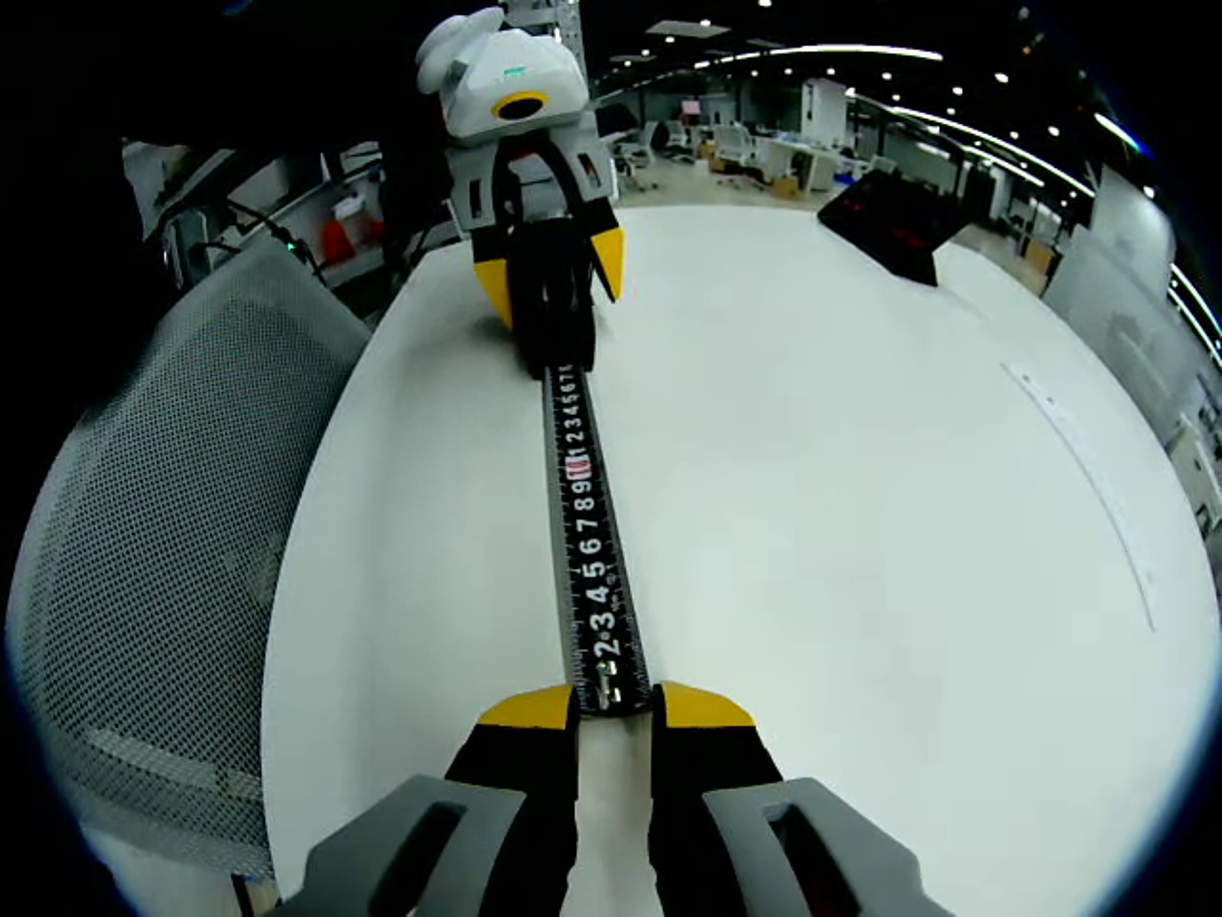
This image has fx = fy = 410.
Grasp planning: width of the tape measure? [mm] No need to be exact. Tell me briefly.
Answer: About 26mm, judging by the image.
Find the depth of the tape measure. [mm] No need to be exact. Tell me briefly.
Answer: 119mm from the camera.
